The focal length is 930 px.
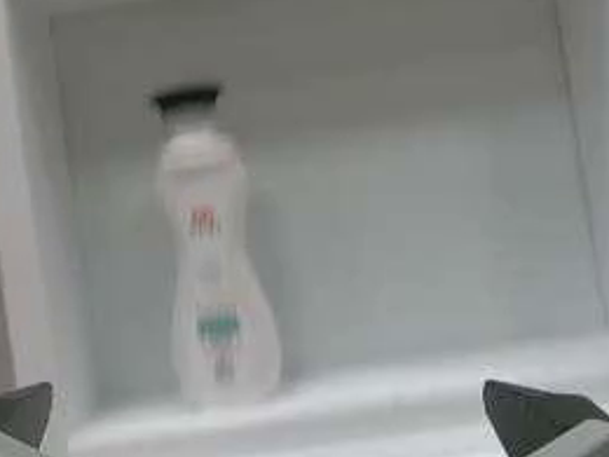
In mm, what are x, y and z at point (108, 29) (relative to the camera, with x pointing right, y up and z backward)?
(-105, 107, -482)

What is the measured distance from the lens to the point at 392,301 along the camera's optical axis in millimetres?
492

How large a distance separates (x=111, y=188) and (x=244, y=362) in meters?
0.133

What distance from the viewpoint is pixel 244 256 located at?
421 mm

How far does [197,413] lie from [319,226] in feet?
0.425

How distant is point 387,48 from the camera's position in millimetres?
488

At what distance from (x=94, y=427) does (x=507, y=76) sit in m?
0.273

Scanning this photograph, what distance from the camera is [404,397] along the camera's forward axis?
402mm

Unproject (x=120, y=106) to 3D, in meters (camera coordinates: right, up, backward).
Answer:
(-0.099, 0.065, -0.485)

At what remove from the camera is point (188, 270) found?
16.26 inches

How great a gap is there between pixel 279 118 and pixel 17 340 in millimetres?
183

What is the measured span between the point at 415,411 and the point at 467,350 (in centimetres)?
10.2

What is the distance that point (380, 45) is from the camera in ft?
1.599

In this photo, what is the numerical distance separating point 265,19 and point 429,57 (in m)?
0.088

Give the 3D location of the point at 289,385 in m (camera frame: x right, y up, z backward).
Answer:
(-0.008, -0.074, -0.444)

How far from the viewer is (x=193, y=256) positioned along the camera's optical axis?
412mm

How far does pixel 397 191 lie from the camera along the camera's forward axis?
0.491 metres

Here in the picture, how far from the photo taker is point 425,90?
0.489 meters
